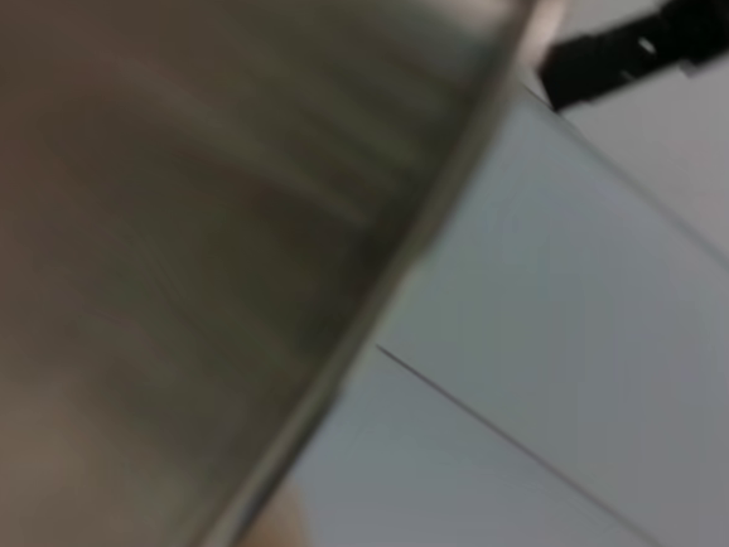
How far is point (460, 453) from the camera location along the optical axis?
0.52 m

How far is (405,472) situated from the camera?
1.621 ft

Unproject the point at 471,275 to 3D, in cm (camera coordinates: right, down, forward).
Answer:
(8.7, 0.2, 62.3)

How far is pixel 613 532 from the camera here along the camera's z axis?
0.53m

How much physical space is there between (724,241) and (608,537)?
0.36 m

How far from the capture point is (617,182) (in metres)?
0.79

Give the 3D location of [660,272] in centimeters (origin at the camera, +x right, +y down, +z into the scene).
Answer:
(27.9, -0.1, 71.8)

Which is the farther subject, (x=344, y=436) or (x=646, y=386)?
(x=646, y=386)

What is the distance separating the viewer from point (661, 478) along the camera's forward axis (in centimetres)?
56.9

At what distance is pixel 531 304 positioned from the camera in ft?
2.10

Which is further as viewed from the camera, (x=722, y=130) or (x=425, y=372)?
(x=722, y=130)

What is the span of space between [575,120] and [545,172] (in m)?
0.11

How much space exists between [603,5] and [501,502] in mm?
464

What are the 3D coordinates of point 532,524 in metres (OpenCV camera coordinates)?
(0.113, 0.170, 0.513)

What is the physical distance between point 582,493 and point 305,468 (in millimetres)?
209

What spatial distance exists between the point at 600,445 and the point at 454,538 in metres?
0.15

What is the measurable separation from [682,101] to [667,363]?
0.27 m

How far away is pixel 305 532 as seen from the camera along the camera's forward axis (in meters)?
0.45

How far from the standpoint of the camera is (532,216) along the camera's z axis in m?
0.70

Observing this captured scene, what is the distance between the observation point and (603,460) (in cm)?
56.4

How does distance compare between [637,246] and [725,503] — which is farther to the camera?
[637,246]
